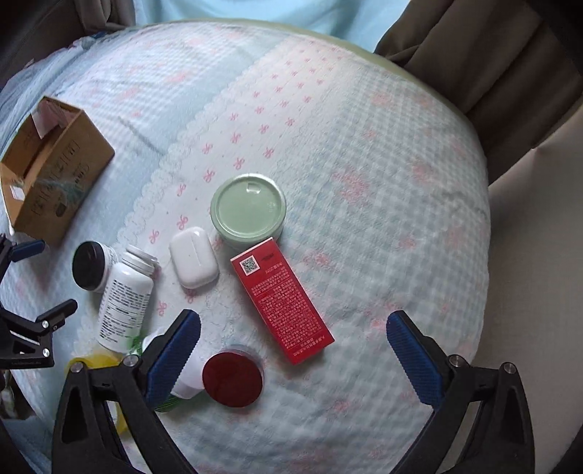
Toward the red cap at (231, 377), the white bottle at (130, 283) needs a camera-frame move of 3.8 inches right, 3.0 inches down and 0.1 inches back.
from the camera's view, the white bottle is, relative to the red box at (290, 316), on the left.
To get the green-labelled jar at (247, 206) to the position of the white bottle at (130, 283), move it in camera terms 4.2 inches left, 2.7 inches down and 1.2 inches back.
